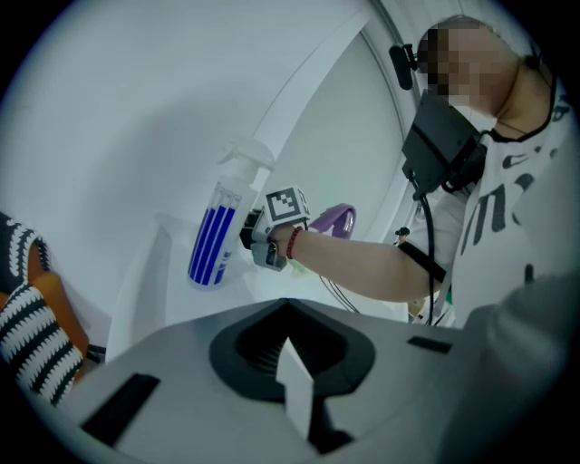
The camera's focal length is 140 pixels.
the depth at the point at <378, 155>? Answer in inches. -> about 40.2 inches
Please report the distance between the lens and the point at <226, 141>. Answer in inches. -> about 11.3 inches
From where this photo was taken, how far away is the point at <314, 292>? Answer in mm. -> about 429 millimeters
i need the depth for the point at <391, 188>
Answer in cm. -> about 141.1 centimeters
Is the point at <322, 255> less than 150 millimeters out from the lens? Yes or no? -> no
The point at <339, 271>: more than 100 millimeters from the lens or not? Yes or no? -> yes
